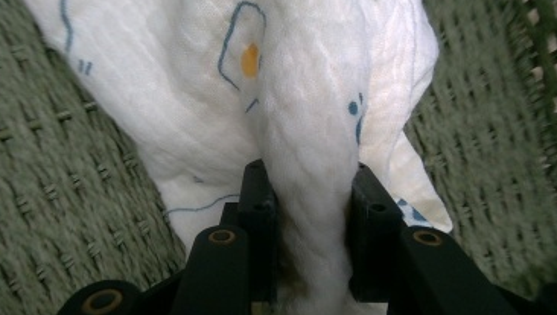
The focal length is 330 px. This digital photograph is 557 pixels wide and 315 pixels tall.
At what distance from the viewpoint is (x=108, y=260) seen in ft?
0.417

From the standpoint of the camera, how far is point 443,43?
14.6 centimetres

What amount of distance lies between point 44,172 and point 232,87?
8.4 cm

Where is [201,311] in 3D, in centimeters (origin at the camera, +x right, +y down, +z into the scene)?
(-1.2, 2.4, 5.1)

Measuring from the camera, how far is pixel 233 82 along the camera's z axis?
3.63 inches

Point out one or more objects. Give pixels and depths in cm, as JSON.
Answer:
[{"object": "woven basket floor", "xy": [44, 203], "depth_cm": 12.2}]

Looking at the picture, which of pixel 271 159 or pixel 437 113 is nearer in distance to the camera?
pixel 271 159

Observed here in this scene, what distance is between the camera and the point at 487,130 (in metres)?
0.153

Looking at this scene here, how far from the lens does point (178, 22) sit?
0.090 metres

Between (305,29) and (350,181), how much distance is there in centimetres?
3.9

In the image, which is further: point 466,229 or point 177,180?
point 466,229

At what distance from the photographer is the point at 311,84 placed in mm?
78

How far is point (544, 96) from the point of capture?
153 mm

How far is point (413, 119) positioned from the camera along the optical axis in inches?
5.77

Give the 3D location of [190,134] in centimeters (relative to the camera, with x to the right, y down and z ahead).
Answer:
(-2.5, -0.6, 9.2)

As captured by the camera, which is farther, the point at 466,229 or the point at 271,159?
the point at 466,229

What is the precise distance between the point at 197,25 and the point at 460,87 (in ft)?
0.394
